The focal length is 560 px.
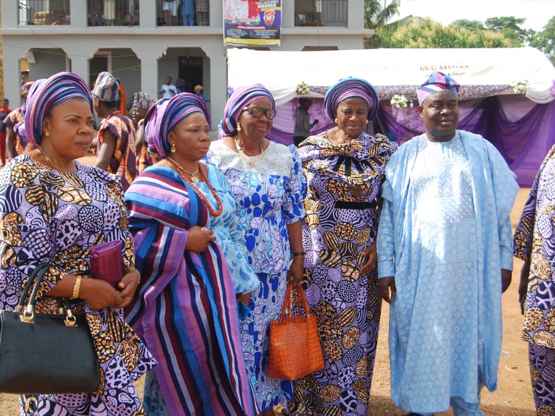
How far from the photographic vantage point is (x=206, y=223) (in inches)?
109

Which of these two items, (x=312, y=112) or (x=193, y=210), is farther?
(x=312, y=112)

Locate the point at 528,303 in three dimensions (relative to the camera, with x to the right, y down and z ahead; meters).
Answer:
(1.45, 0.55, 3.21)

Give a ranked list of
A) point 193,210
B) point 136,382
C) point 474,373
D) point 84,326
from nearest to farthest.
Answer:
1. point 84,326
2. point 193,210
3. point 474,373
4. point 136,382

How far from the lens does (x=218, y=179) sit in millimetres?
2937

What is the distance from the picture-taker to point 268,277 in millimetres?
3259

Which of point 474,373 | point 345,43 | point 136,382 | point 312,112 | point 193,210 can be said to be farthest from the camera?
point 345,43

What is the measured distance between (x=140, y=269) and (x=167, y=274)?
0.43 ft

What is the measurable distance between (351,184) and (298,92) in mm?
10293

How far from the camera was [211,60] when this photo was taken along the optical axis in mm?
21227

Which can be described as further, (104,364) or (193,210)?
(193,210)

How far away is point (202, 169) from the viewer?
9.54ft

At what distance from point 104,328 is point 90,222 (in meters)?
0.43

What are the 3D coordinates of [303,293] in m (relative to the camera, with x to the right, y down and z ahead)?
(0.16, 0.53, 3.45)

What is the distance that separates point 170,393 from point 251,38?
19.3 m

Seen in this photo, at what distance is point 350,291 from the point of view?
3.45 metres

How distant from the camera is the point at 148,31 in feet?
69.6

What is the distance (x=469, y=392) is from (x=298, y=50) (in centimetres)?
1923

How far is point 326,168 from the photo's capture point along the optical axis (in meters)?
3.42

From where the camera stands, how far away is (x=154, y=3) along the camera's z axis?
69.9ft

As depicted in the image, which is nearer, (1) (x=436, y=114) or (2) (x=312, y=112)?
(1) (x=436, y=114)

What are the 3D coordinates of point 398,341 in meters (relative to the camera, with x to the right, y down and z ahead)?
(0.74, 0.82, 3.42)

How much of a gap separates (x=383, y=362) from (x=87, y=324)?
9.58 feet
